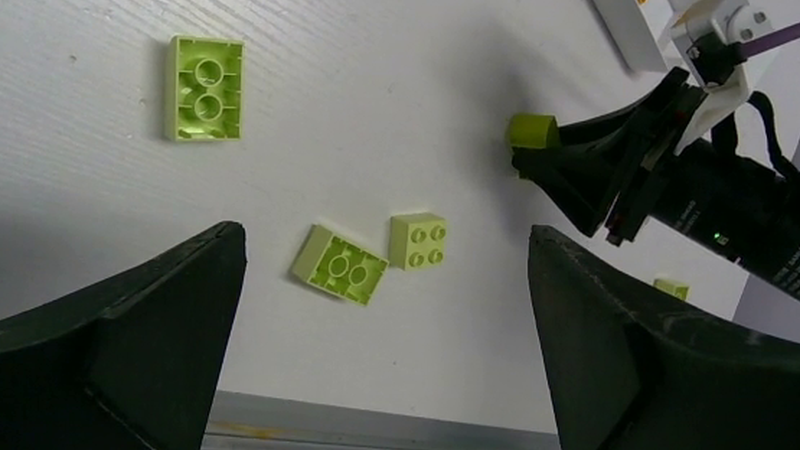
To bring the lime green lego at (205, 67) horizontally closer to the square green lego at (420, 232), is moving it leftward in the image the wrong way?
Yes
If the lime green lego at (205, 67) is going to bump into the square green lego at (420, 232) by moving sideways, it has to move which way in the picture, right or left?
Right
